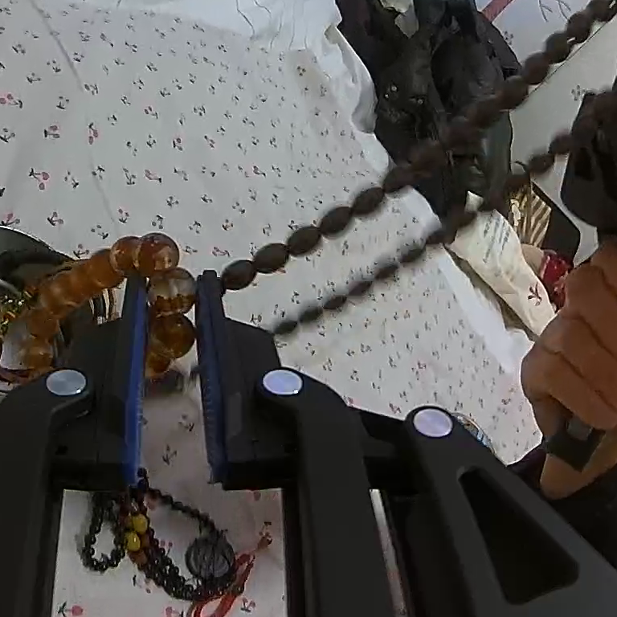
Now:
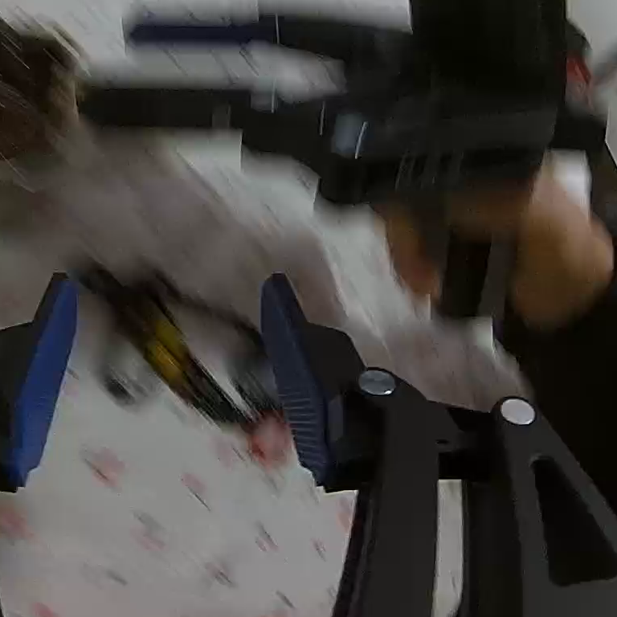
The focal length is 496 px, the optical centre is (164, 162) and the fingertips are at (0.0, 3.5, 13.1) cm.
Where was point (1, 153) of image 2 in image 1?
[24, 363]
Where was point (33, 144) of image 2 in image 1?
[52, 358]
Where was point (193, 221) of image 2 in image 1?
[173, 426]
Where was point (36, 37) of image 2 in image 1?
[68, 263]
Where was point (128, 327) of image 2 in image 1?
[105, 509]
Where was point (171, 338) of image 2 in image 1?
[139, 521]
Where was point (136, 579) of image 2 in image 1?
out of view
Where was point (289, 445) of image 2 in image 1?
[228, 609]
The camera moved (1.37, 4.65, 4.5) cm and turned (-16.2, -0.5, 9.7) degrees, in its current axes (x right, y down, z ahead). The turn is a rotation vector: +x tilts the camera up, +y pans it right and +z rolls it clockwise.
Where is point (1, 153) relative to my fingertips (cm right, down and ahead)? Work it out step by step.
Match in image 1: (24, 363)
Lens distortion: too large to triangulate
Estimated depth ≈ 17.9 cm
Right of the camera ≈ -6.1 cm
Down from the camera ≈ -0.3 cm
From the fingertips = (right, down, depth) − fingertips = (-6.1, -0.3, 17.9) − (0.0, 3.5, 13.1) = (-6.1, -3.8, 4.8) cm
If I closed now, would that point be between the fingertips? no
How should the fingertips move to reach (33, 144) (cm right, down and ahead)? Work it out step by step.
Match in image 1: (52, 358)
Lens distortion: too large to triangulate
Estimated depth ≈ 18.8 cm
Right of the camera = (x − centre x) × depth ÷ focal length = (33 − 164) × 18.8 ÷ 496 = -5.0 cm
Down from the camera = (y − centre y) × depth ÷ focal length = (144 − 162) × 18.8 ÷ 496 = -0.7 cm
From the fingertips = (right, down, depth) − fingertips = (-5.0, -0.7, 18.8) − (0.0, 3.5, 13.1) = (-5.0, -4.2, 5.7) cm
If I closed now, would that point be between the fingertips? no
